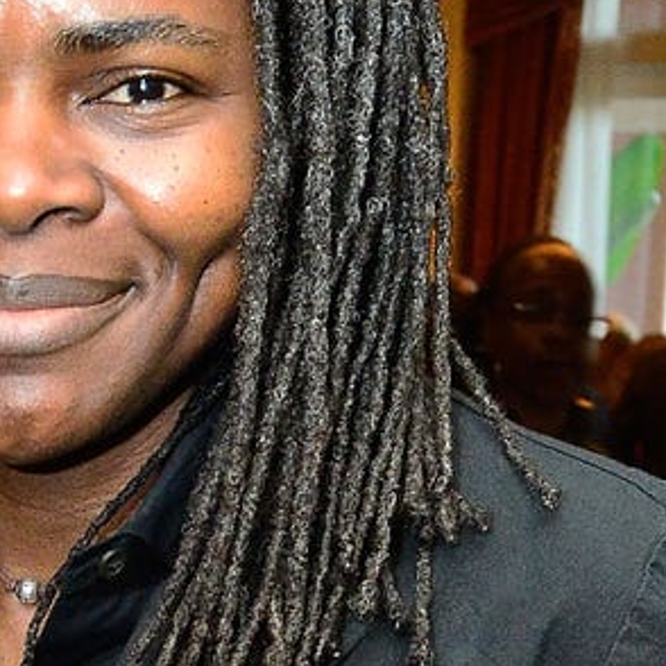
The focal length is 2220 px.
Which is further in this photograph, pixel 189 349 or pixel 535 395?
pixel 535 395

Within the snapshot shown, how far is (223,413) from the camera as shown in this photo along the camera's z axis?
113 cm

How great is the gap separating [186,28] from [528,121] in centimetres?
844

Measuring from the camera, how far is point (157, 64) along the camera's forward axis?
1020 millimetres

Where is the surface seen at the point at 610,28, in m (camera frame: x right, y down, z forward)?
(1.18, -1.30, 9.54)

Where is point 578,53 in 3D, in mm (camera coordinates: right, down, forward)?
(1029, -1175, 9401)

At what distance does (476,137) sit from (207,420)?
27.5 feet

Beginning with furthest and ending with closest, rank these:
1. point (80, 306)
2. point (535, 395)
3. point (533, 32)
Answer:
point (533, 32) → point (535, 395) → point (80, 306)

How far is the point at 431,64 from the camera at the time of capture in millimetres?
1134

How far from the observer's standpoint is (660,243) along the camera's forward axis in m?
9.71

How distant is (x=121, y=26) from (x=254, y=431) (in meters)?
0.22

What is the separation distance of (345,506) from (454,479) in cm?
6

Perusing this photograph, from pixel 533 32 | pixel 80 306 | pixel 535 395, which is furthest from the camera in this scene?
pixel 533 32

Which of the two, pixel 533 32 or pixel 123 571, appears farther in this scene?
pixel 533 32

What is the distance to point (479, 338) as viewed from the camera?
16.3ft

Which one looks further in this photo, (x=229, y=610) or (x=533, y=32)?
(x=533, y=32)

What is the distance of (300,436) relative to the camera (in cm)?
110

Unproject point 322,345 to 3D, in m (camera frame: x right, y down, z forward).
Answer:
(-0.01, 0.01, 1.08)

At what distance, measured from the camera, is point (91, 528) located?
1.14 meters

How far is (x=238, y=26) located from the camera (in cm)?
105

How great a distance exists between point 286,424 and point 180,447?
68mm

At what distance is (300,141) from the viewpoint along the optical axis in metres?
1.08

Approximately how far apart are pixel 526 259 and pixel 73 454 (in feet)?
11.6
